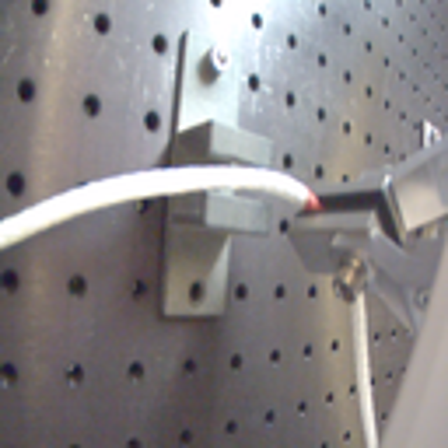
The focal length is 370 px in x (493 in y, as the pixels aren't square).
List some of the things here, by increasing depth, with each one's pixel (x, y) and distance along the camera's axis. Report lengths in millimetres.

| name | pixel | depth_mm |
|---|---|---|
| metal screw | [222, 57] | 151 |
| metal pegboard | [341, 89] | 213 |
| metal screw | [432, 134] | 293 |

